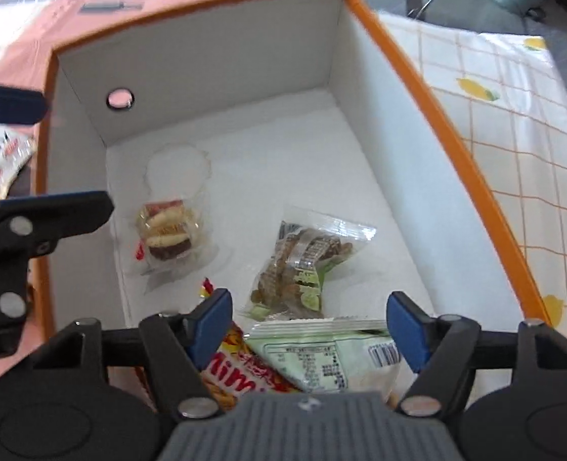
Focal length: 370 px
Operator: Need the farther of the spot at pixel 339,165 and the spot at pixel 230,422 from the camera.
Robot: spot at pixel 339,165
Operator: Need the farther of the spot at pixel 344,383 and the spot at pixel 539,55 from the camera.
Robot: spot at pixel 539,55
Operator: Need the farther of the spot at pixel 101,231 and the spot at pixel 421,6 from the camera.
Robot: spot at pixel 421,6
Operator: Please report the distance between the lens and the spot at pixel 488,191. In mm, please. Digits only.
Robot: 161
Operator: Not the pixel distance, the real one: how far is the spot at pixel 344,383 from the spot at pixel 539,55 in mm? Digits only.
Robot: 489
